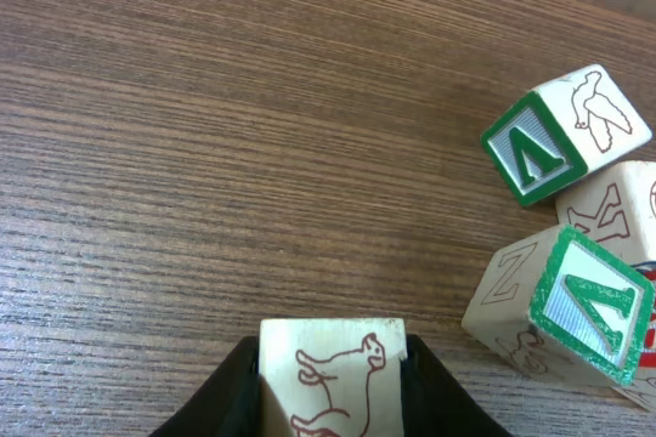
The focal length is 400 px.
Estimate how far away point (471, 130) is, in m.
0.145
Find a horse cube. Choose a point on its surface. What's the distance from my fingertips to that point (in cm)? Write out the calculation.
Where the fingertips would meet: at (330, 358), depth ≈ 9.5 cm
Horse cube: at (572, 126), depth ≈ 11.4 cm
Ahead = object depth − fingertip depth = 11.4 − 9.5 = 1.9 cm
Right of the fingertips ≈ 7.1 cm
Down from the fingertips ≈ -6.1 cm
Distance = √(ahead² + right² + down²) = √(1.9² + 7.1² + (-6.1)²) = 9.6 cm
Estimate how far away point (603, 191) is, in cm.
12.0
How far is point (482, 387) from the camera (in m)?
0.115
